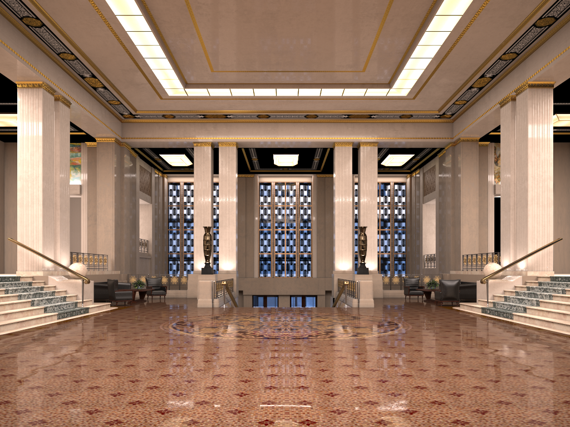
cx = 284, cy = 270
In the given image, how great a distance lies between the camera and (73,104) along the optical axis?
15419 mm

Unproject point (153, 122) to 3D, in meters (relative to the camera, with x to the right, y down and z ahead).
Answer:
(-5.32, -6.00, 19.90)

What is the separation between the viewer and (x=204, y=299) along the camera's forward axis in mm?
14768

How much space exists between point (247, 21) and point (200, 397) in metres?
11.0

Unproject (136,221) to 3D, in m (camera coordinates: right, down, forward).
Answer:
(-6.73, -2.21, 22.26)

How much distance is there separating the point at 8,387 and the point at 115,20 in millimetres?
10514

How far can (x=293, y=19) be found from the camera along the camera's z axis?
12.3m

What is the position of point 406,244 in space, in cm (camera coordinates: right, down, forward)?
(677, -142, 2742)

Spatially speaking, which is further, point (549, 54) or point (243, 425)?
point (549, 54)

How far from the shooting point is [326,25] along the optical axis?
12623mm

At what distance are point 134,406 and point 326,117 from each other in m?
17.4

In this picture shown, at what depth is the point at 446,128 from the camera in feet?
65.3

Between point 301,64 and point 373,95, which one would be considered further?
point 373,95

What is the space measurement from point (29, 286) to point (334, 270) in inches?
453

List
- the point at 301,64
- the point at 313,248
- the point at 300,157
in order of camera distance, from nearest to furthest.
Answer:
the point at 301,64 → the point at 300,157 → the point at 313,248

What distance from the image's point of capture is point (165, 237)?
2686 cm

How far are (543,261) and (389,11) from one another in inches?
307

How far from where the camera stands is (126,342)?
7.69 m

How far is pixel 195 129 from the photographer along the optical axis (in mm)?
19890

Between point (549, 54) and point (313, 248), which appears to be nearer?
point (549, 54)

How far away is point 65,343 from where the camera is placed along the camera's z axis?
752cm

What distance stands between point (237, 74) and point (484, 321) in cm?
1072

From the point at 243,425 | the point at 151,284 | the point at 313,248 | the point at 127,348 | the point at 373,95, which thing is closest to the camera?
the point at 243,425
